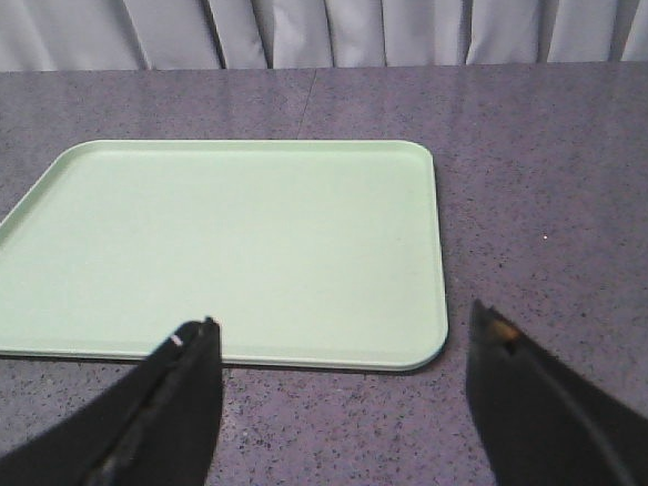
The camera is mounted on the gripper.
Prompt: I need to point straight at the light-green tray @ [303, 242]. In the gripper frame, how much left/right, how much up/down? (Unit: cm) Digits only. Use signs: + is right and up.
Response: (-2.7, -11.3)

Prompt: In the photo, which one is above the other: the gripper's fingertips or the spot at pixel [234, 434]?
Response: the gripper's fingertips

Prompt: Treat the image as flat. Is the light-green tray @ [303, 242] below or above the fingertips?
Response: above

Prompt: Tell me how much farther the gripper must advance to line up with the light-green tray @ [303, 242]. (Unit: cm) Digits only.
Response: 31.0

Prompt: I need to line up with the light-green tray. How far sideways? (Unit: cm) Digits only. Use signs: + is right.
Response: -2.7

